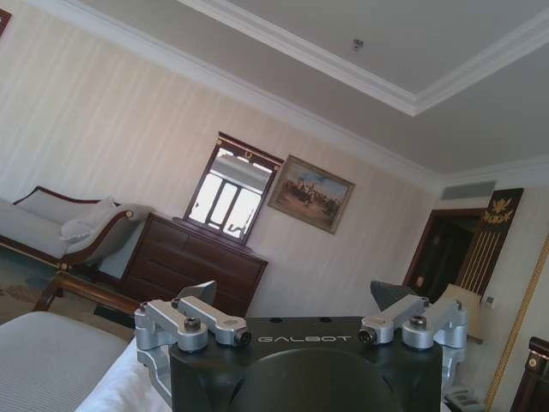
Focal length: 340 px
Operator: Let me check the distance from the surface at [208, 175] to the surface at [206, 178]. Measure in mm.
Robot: About 40 mm apart.
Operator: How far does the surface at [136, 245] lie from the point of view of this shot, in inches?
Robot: The depth is 118.4 in.
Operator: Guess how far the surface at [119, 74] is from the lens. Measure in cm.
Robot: The camera is 345.9 cm from the surface at [119, 74].
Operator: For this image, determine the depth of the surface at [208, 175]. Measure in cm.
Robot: I'd say 351.8 cm.
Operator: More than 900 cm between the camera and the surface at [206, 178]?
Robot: No.
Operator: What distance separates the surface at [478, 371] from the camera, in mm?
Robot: Looks like 2381 mm.
